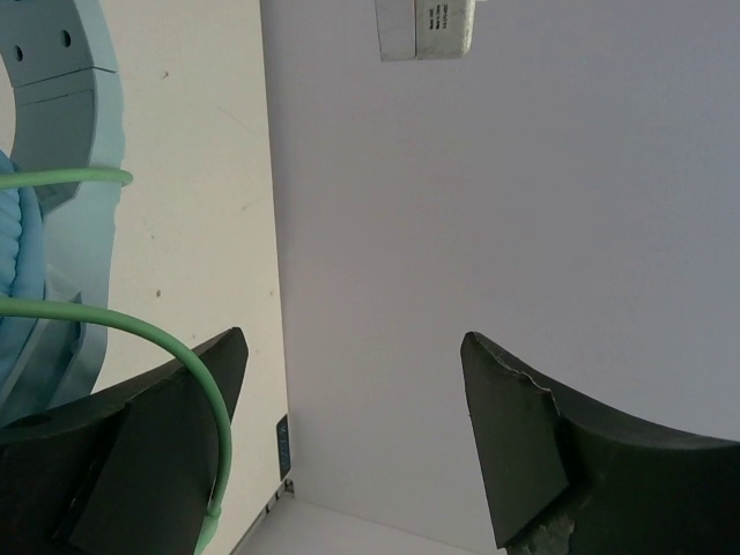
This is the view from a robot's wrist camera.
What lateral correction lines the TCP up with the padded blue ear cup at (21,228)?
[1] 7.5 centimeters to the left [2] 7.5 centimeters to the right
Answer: [1]
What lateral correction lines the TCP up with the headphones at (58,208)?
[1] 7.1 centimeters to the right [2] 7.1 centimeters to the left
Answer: [2]
